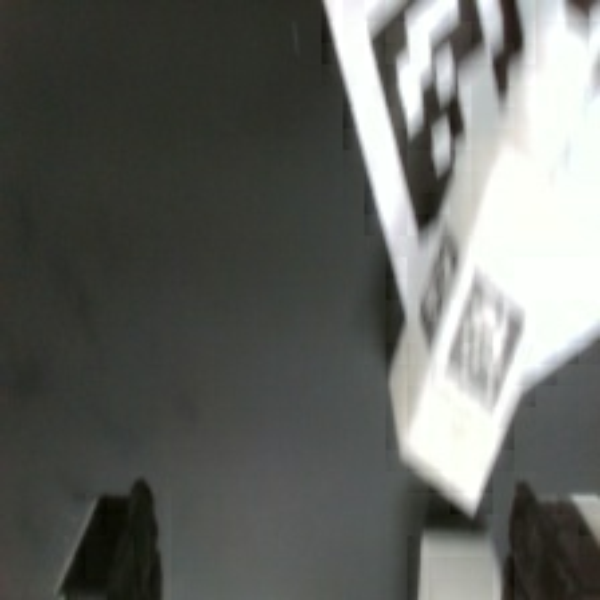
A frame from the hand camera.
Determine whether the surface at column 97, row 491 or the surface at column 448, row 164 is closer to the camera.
The closer one is the surface at column 448, row 164.

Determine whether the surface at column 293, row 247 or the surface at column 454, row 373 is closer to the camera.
The closer one is the surface at column 454, row 373.

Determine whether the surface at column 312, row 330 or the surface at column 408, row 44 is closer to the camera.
The closer one is the surface at column 408, row 44.

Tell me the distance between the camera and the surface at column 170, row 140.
Maybe 16.4 centimetres.

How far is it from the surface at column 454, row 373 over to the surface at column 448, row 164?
Somewhere around 4.6 centimetres.

